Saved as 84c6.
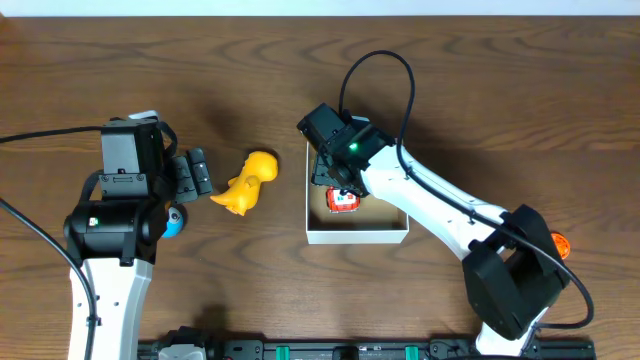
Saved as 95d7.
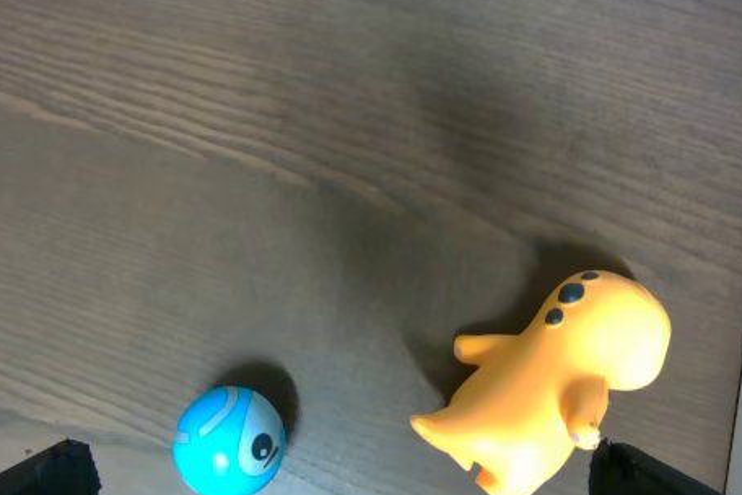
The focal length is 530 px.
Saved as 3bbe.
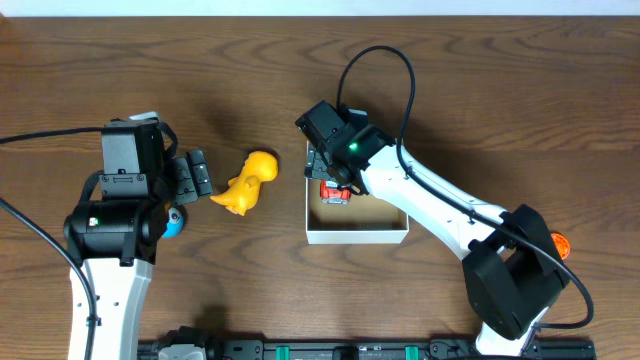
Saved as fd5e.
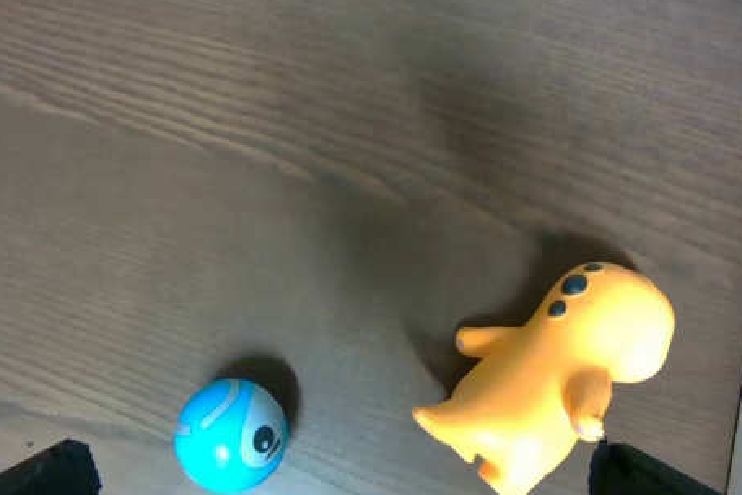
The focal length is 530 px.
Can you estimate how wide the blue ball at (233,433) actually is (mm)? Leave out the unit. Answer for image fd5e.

57

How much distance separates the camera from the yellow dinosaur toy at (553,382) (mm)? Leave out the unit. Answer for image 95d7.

258

